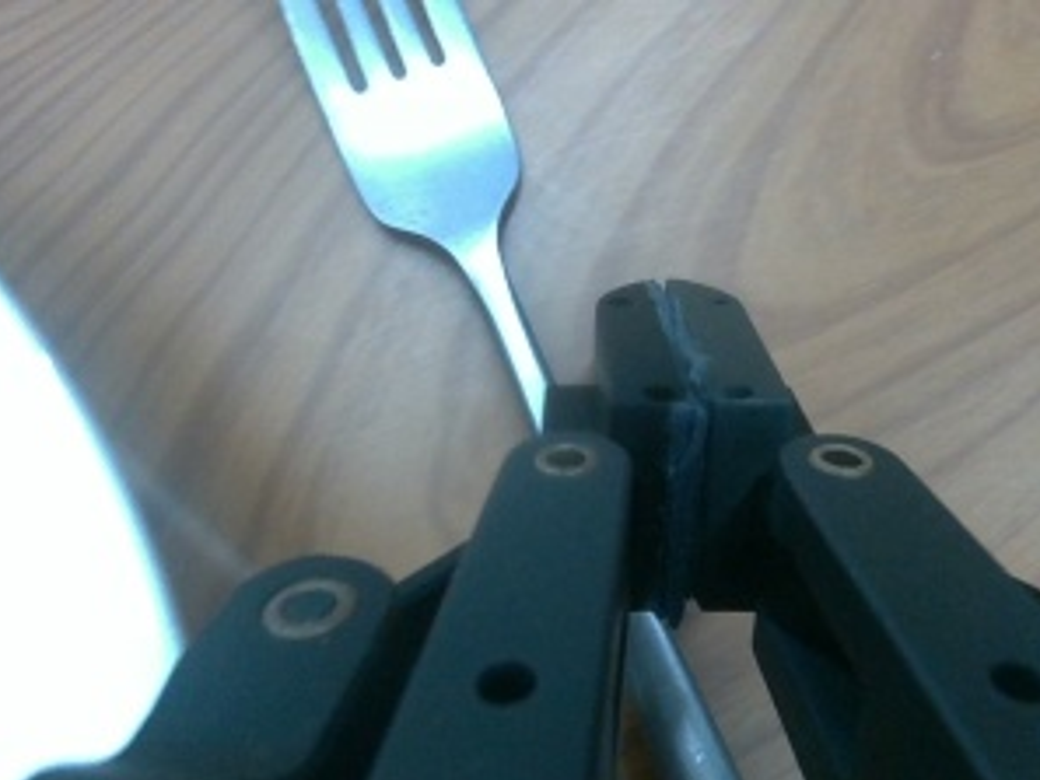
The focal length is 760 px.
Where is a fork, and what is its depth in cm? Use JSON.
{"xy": [390, 54], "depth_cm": 10.8}
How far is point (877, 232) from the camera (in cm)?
11.7
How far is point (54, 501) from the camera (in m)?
0.073
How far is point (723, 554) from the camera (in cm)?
8.7
